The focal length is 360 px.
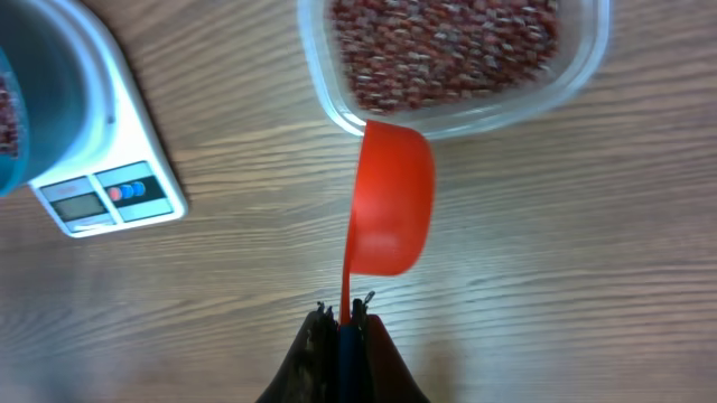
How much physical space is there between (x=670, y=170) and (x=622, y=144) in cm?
4.0

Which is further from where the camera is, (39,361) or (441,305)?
(39,361)

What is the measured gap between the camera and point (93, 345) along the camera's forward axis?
0.461m

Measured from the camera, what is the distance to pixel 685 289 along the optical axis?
289 mm

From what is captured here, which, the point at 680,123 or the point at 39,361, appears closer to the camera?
the point at 680,123

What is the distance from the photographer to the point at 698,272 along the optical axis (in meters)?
0.283

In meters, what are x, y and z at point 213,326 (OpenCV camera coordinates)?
(-0.160, 0.142, 0.406)

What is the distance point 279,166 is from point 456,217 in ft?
0.524

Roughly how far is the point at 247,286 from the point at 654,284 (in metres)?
0.366

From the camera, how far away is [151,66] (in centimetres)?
31.3

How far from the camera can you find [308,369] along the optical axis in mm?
63

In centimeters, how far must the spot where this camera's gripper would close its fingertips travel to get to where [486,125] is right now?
15.7

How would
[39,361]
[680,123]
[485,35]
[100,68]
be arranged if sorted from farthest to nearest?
[39,361], [100,68], [680,123], [485,35]

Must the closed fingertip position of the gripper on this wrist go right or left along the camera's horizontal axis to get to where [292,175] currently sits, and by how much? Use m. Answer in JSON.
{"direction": "left", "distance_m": 0.055}

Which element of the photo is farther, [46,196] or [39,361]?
[39,361]

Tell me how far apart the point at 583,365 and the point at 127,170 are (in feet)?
1.489

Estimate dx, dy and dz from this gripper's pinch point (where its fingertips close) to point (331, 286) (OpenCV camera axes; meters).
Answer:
(-0.024, 0.050, 0.261)

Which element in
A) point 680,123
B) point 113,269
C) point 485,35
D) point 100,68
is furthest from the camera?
point 113,269

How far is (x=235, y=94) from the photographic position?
12.06 inches

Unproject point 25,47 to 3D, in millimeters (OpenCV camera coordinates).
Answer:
(-219, -101, 239)

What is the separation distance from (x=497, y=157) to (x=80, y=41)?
33.7 centimetres

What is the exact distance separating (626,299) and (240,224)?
0.347 metres

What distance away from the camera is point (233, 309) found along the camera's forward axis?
392 mm

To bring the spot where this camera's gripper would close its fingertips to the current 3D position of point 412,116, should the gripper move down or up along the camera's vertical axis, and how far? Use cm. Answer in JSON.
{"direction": "up", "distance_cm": 9.2}

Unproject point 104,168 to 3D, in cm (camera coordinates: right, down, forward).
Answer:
(-23.2, -2.9, 33.3)

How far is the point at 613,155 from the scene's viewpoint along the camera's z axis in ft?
0.872

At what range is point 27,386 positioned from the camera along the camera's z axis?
52.2 cm
